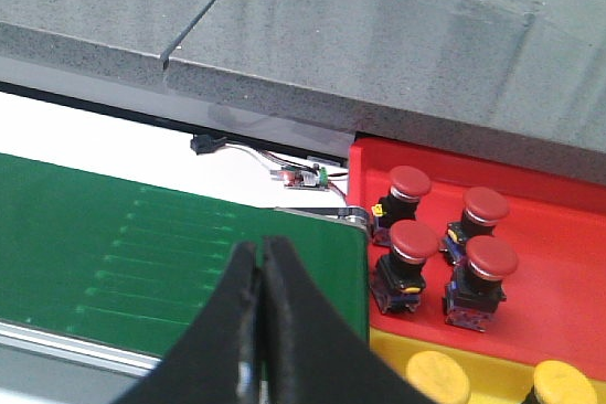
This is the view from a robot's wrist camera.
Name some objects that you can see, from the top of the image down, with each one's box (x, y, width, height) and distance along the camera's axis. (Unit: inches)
1. small metal electronic component: [270, 163, 59, 28], 23.0 in
2. small metal electronic component: [371, 166, 61, 81], 18.6 in
3. small metal electronic component: [440, 187, 69, 78], 18.1 in
4. small metal electronic component: [370, 220, 68, 93], 17.0 in
5. small metal electronic component: [444, 235, 75, 97], 16.9 in

